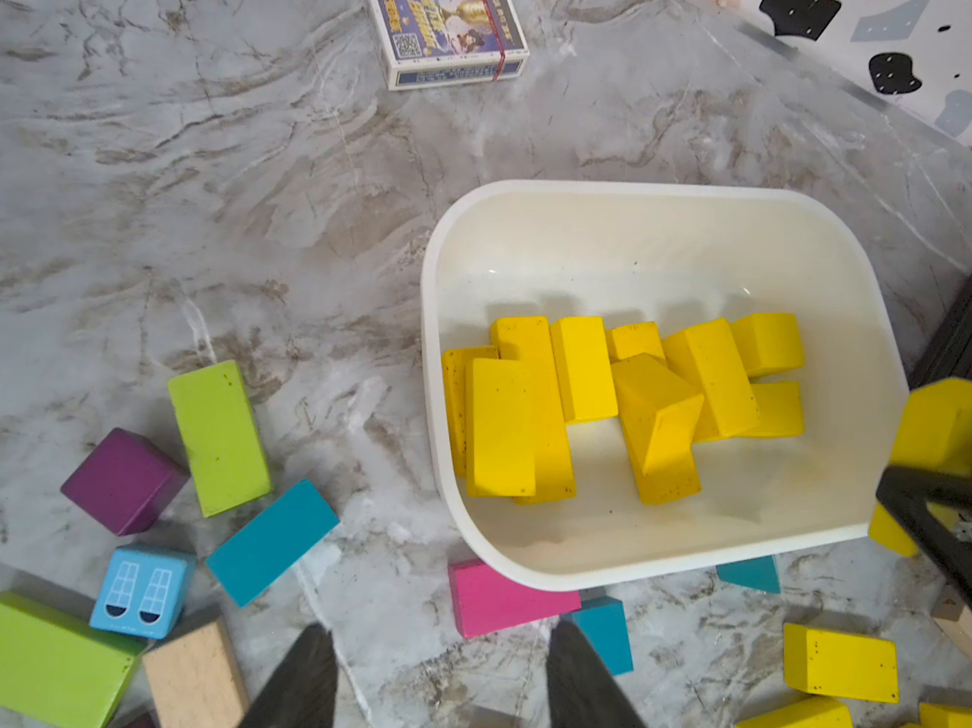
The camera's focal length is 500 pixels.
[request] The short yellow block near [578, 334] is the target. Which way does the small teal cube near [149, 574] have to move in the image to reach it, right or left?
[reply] right
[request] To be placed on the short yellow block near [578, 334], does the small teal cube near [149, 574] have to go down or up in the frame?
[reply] up
